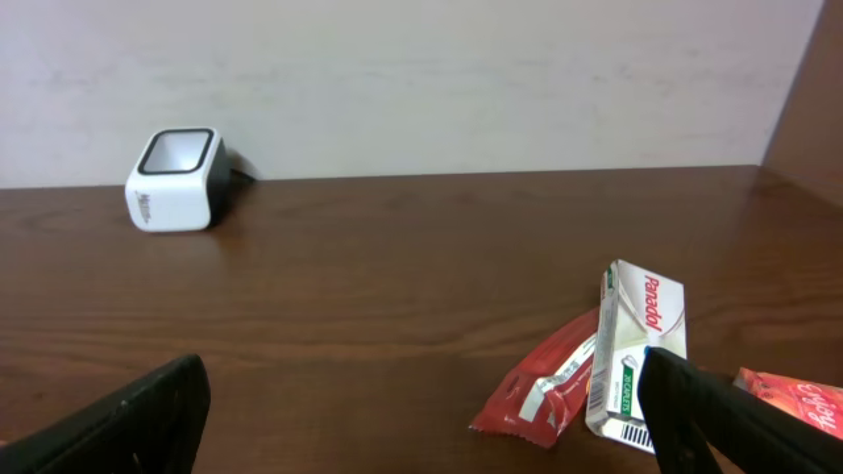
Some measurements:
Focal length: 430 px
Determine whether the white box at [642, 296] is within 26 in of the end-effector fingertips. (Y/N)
Y
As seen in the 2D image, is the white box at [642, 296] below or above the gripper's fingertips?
above
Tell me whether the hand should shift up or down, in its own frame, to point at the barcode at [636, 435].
down
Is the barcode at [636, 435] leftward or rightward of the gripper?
right
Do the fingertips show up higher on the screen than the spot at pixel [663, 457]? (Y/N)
Y
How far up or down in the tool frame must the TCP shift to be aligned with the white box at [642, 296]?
down 3.7 in
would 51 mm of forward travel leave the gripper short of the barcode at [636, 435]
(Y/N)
Y
